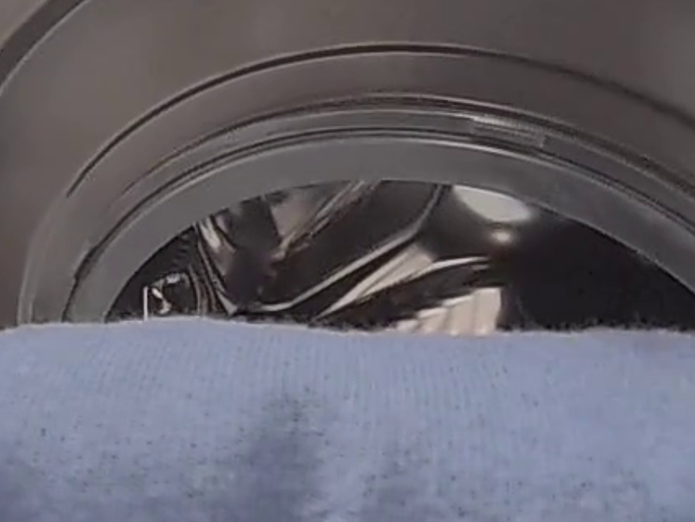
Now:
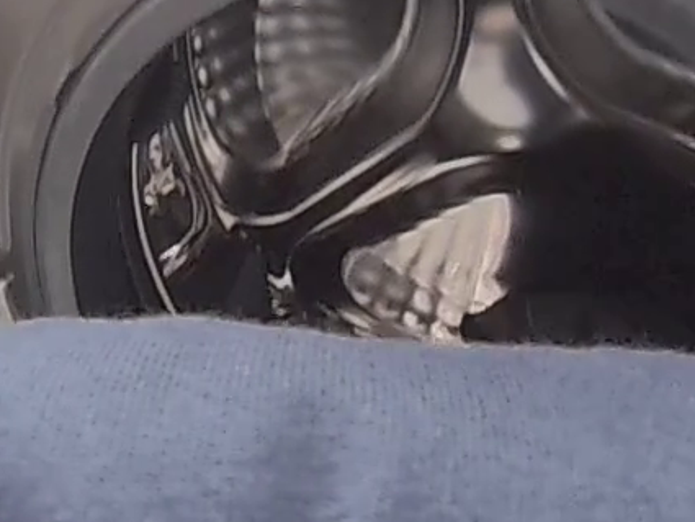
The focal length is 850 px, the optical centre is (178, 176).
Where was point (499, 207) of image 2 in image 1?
[494, 297]
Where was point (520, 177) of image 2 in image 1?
[513, 274]
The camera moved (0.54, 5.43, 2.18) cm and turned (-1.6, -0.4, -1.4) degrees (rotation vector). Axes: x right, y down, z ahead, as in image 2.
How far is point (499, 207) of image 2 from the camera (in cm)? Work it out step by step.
In image 1: (494, 297)
Lens distortion: too large to triangulate
Estimated depth: about 55.0 cm
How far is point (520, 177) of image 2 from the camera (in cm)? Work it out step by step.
In image 1: (513, 274)
Lens distortion: too large to triangulate
Estimated depth: about 53.5 cm
